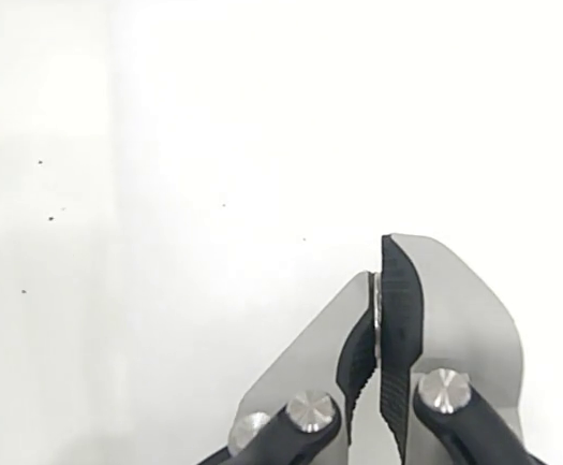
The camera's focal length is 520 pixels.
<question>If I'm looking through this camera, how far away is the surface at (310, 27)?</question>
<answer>0.229 metres</answer>
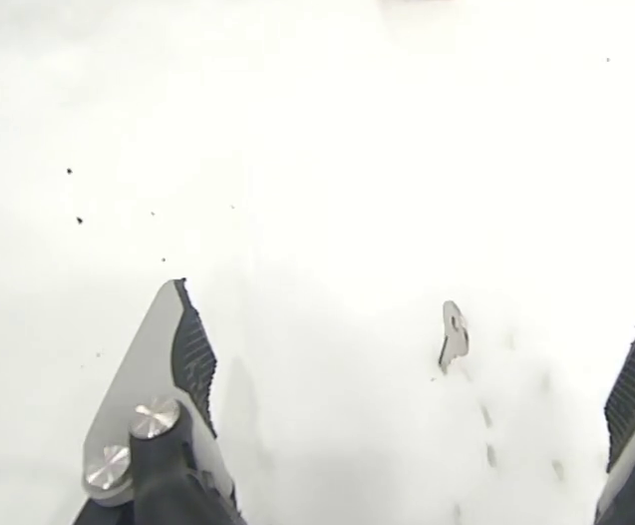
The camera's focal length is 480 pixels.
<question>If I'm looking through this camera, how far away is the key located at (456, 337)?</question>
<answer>0.182 metres</answer>
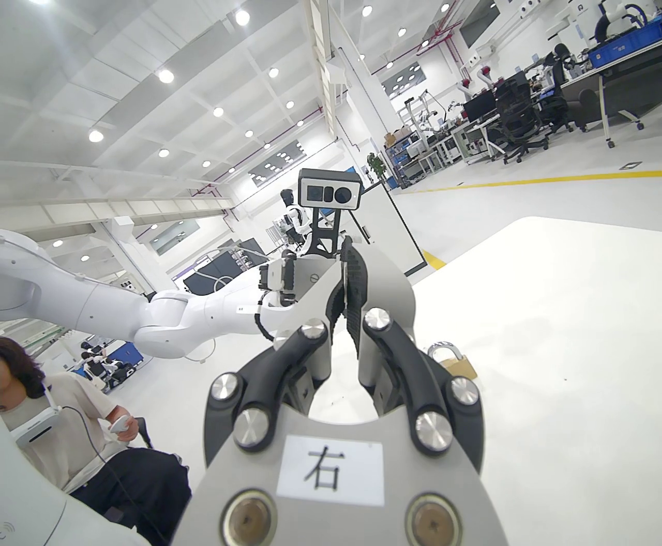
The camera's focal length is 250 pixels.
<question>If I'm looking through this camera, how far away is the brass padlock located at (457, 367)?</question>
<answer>0.290 metres</answer>
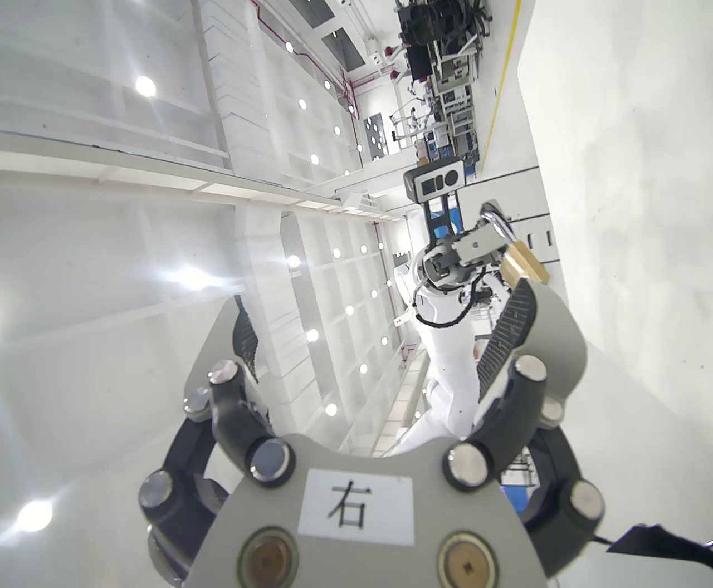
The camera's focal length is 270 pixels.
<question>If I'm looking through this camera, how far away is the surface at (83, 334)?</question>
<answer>2.474 metres</answer>
